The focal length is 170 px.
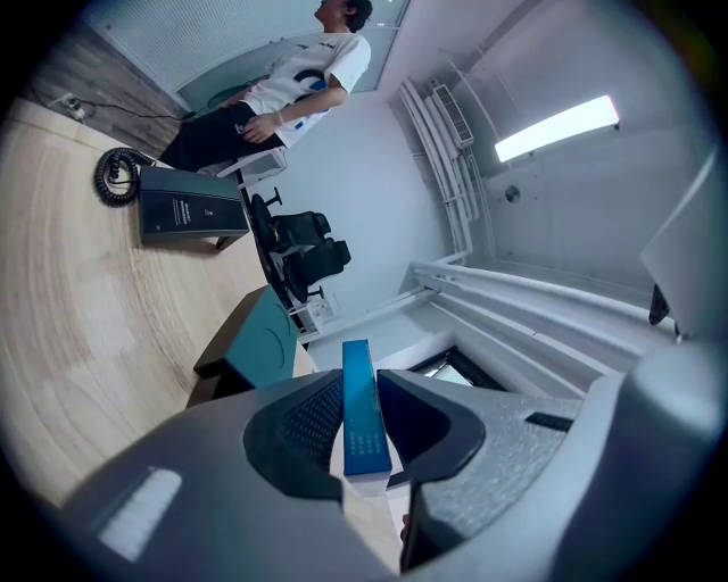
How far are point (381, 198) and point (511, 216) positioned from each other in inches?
75.03

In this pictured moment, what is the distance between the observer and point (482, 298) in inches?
52.53

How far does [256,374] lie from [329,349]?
2078mm

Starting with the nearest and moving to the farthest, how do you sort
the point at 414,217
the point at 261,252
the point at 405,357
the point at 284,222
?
the point at 405,357, the point at 284,222, the point at 261,252, the point at 414,217

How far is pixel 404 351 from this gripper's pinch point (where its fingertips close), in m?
1.68

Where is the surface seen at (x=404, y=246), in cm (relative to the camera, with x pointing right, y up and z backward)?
(66.2, 66.1, -260.6)

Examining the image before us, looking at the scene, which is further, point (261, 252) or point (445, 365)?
point (261, 252)

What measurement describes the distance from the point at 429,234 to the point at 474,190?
99.2cm

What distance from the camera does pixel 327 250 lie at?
2251 millimetres

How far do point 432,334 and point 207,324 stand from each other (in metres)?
1.81

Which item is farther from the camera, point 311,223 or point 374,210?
point 374,210

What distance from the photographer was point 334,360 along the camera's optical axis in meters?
1.88

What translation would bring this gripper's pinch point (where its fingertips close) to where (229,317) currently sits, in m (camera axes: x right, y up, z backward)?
(-0.273, -0.006, -0.180)

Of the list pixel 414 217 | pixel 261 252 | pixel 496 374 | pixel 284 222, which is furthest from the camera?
pixel 414 217

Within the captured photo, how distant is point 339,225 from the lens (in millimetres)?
2361

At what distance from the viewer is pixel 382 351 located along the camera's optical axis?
1.73 meters

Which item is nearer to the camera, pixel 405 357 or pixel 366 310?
pixel 405 357

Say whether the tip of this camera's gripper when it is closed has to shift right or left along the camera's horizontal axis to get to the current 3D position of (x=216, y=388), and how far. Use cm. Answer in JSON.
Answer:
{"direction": "left", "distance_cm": 19.1}

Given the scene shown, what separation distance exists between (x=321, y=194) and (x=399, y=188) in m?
1.19

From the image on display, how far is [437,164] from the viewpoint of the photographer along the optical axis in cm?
205.4

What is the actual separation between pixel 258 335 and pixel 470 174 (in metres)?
3.08

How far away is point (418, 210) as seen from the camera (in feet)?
8.27

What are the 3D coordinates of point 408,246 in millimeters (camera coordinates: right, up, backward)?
(739, 667, -2621)

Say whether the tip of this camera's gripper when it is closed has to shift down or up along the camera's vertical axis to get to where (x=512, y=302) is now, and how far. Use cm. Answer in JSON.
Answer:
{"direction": "down", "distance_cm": 5.9}

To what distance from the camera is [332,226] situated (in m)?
2.35

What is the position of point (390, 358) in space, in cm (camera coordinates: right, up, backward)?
(28.4, -70.6, -162.4)

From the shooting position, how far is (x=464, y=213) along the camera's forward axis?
6.904 feet
